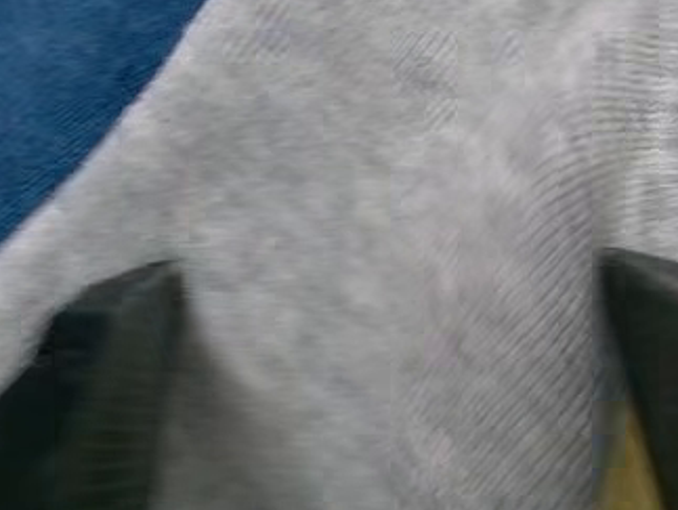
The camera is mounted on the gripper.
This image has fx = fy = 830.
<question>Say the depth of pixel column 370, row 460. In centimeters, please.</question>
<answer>9.3 centimeters</answer>
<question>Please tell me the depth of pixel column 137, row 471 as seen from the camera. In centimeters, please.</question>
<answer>7.9 centimeters</answer>
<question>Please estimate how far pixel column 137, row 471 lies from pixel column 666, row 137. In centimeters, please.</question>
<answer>7.8 centimeters</answer>
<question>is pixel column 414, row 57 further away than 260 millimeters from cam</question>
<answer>nope</answer>
